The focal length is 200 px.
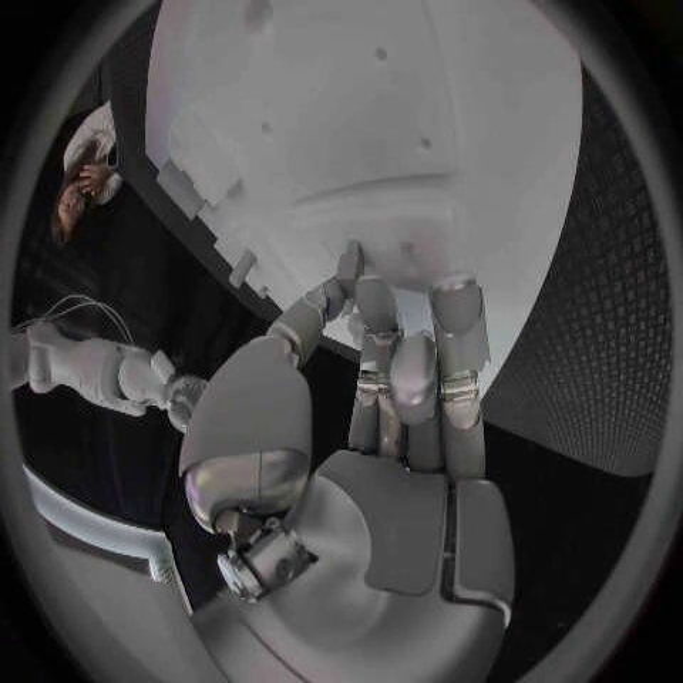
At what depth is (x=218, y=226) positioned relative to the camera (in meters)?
0.210

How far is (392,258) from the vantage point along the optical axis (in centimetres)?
11.3

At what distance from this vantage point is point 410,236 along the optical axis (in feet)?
0.306

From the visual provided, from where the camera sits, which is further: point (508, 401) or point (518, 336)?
point (508, 401)

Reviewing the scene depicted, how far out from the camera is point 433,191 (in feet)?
0.242

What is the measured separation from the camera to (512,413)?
0.192 meters

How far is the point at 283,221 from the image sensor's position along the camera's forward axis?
14.5 cm

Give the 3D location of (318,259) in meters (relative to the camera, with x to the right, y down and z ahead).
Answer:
(-0.022, -0.058, 0.163)

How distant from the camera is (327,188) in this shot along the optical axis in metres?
0.093

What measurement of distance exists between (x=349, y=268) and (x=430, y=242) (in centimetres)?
4.7

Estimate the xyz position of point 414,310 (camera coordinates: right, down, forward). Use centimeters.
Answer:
(5.6, -2.1, 15.1)

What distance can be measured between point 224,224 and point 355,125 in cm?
20.7

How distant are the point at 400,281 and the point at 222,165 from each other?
0.151 meters

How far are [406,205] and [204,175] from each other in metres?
0.147

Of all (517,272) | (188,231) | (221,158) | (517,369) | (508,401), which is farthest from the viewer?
(188,231)

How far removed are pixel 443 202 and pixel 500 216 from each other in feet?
0.090

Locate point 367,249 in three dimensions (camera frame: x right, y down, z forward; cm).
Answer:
(1.5, -4.8, 11.8)

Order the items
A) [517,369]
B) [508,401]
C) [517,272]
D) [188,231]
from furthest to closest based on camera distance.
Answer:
[188,231] > [508,401] > [517,369] > [517,272]

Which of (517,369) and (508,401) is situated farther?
(508,401)

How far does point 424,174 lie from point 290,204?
0.098m

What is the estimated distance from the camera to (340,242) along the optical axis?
0.414ft

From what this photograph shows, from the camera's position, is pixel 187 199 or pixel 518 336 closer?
pixel 518 336

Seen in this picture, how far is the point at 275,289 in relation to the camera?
261 millimetres
